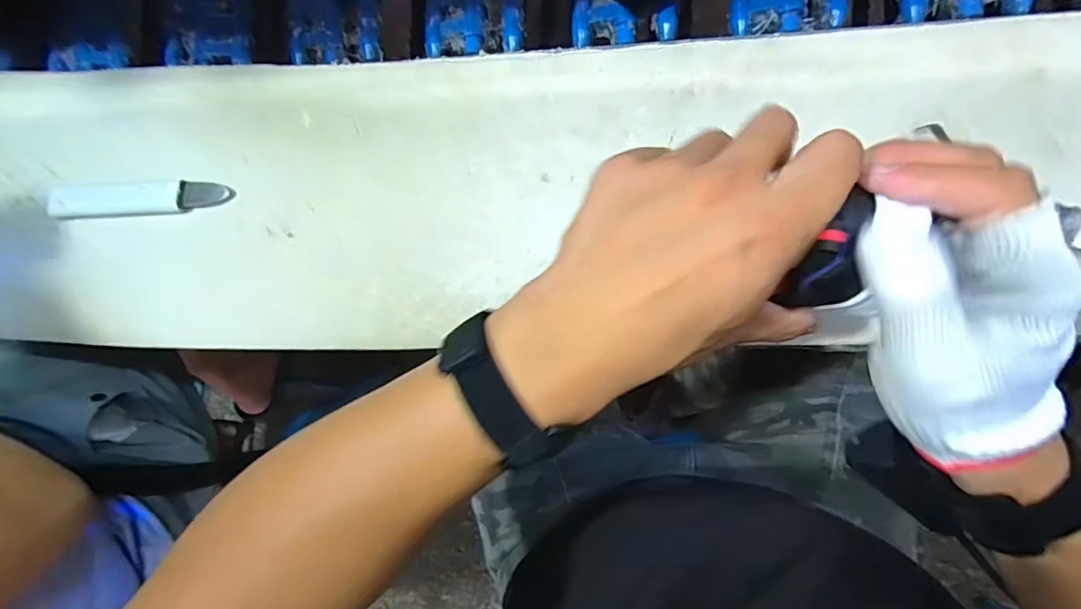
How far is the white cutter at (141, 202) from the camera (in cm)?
45.1
